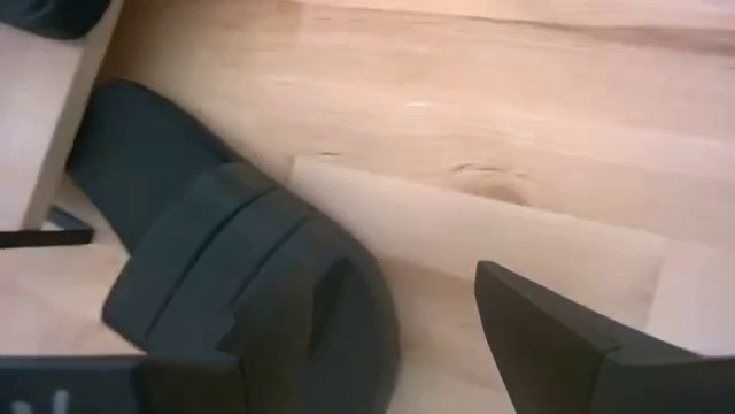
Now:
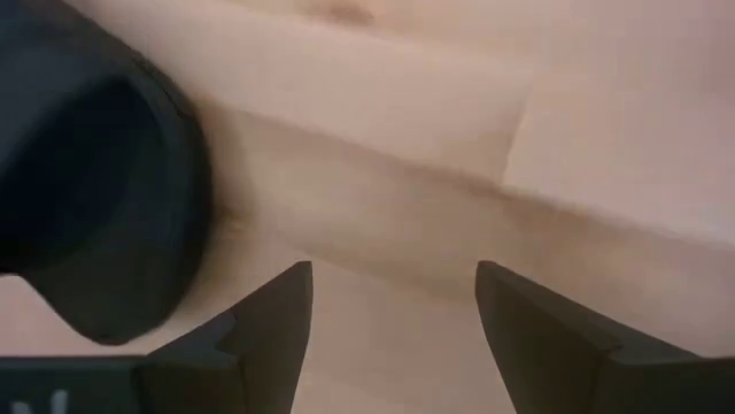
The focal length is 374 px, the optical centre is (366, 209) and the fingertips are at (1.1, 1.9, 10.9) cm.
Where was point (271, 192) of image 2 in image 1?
[435, 328]
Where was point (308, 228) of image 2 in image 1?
[468, 360]
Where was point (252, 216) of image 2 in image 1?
[419, 348]
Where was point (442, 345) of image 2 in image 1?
out of view
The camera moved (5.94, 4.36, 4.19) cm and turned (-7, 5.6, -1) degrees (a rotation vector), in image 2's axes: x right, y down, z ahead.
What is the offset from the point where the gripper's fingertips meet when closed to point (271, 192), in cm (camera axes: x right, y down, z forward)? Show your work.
In image 1: (435, 328)
Lens distortion: small
With the camera's turn undone = (435, 328) rotated by (7, -5.6, 1) degrees = (395, 279)
Disparity in x = 395 - 271 = 124 px
Pixels from centre = 395 - 366 = 29 px
Depth = (focal length · move right - pixels from centre · move ahead) / disparity = (374 · 5.94 - 29 · 4.19) / 124 = (2221.56 - 121.51) / 124 = 2100.05 / 124 = 16.9 cm
Right of the camera = (x - centre x) · depth / focal length = (271 - 366) · 16.9 / 374 = -4.3 cm
Down from the camera = (y - centre y) · depth / focal length = (192 - 209) · 16.9 / 374 = -0.8 cm
From the fingertips = (right, down, depth) - fingertips = (-4.3, -0.8, 16.9) - (1.1, 1.9, 10.9) = (-5.4, -2.7, 6.0) cm
Would closing now pinch that exact spot? no
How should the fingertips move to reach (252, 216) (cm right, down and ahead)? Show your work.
In image 1: (419, 348)
Lens distortion: small
With the camera's turn undone = (419, 348) rotated by (7, -5.6, 1) degrees = (379, 298)
Disparity in x = 379 - 252 = 127 px
Pixels from centre = 379 - 366 = 13 px
Depth = (focal length · move right - pixels from centre · move ahead) / disparity = (374 · 5.94 - 13 · 4.19) / 127 = (2221.56 - 54.47) / 127 = 2167.09 / 127 = 17.1 cm
Right of the camera = (x - centre x) · depth / focal length = (252 - 366) · 17.1 / 374 = -5.2 cm
Down from the camera = (y - centre y) · depth / focal length = (216 - 209) · 17.1 / 374 = 0.3 cm
From the fingertips = (right, down, depth) - fingertips = (-5.2, 0.3, 17.1) - (1.1, 1.9, 10.9) = (-6.3, -1.6, 6.2) cm
Would closing now pinch that exact spot? no
